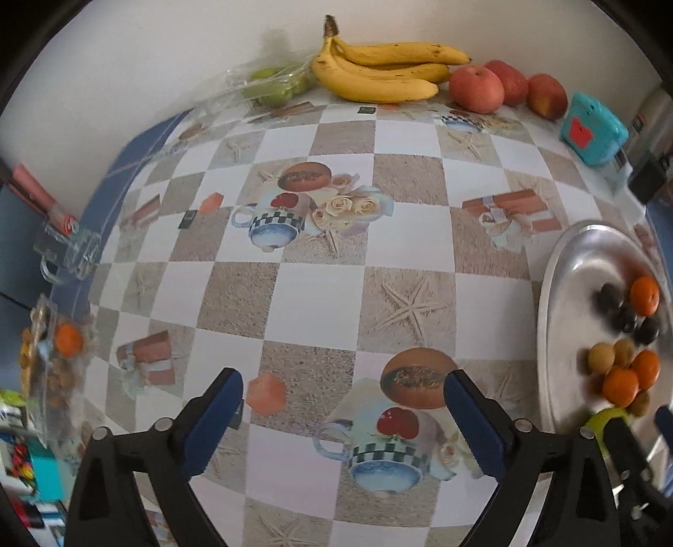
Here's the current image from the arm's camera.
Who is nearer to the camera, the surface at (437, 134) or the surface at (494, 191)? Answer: surface at (494, 191)
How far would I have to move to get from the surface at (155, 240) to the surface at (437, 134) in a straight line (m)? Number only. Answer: 0.336
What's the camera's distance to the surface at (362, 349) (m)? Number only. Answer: 0.167
